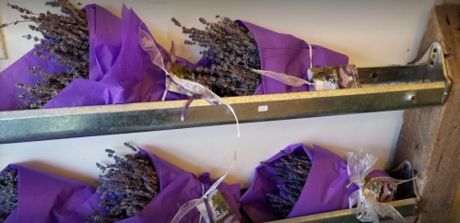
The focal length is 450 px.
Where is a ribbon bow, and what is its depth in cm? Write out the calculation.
Pixel: (179, 82)
Endpoints: (138, 38), (239, 132)
Span in pixels = √((239 − 138)² + (132 − 38)²) = 138 px
Physical span ≈ 25.7 cm
Depth = focal length × physical span ÷ span in pixels = 450 × 25.7 ÷ 138 = 83.8 cm
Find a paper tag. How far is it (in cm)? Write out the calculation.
Pixel: (335, 77)
Endpoints: (308, 77), (358, 76)
Span in pixels = √((358 − 308)² + (77 − 76)²) = 50 px
Physical span ≈ 10.3 cm
Depth = focal length × physical span ÷ span in pixels = 450 × 10.3 ÷ 50 = 92.7 cm
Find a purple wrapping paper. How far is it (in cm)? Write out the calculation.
Pixel: (114, 65)
Endpoints: (101, 104), (131, 10)
Span in pixels = √((131 − 101)² + (104 − 10)²) = 99 px
Physical span ≈ 17.6 cm
Depth = focal length × physical span ÷ span in pixels = 450 × 17.6 ÷ 99 = 80.0 cm
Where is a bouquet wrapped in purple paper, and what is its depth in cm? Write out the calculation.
Pixel: (255, 58)
Endpoints: (185, 43), (346, 64)
Span in pixels = √((346 − 185)² + (64 − 43)²) = 162 px
Physical span ≈ 32.1 cm
Depth = focal length × physical span ÷ span in pixels = 450 × 32.1 ÷ 162 = 89.2 cm
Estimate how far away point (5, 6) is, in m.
0.823
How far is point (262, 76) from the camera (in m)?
0.883
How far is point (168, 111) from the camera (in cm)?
82.3
